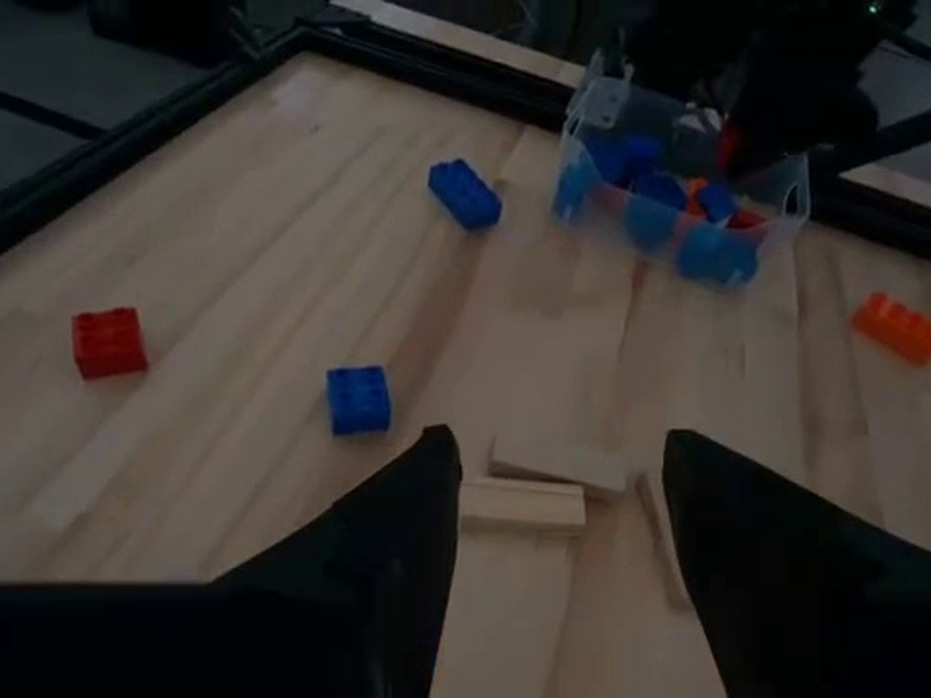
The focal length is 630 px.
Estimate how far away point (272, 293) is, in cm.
41.1
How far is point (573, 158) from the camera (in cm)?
51.2
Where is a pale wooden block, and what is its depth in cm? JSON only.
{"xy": [532, 458], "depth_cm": 34.8}
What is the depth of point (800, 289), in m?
0.54
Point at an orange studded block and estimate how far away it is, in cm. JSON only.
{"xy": [889, 322], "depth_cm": 50.7}
